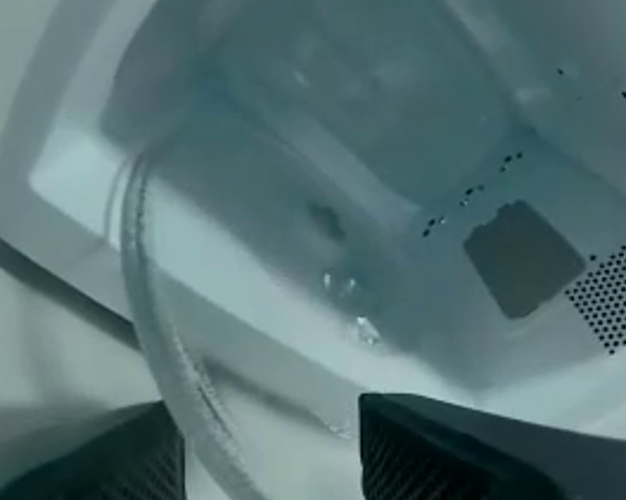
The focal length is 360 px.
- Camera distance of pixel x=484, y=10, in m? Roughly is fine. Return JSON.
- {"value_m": 0.24}
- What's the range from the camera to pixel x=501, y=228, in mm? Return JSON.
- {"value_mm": 308}
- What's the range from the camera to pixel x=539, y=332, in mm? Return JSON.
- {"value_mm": 227}
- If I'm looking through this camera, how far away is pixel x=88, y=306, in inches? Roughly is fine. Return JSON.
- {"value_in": 5}
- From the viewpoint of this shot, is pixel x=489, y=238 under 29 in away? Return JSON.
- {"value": true}
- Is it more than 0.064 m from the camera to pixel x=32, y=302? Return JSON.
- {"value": true}
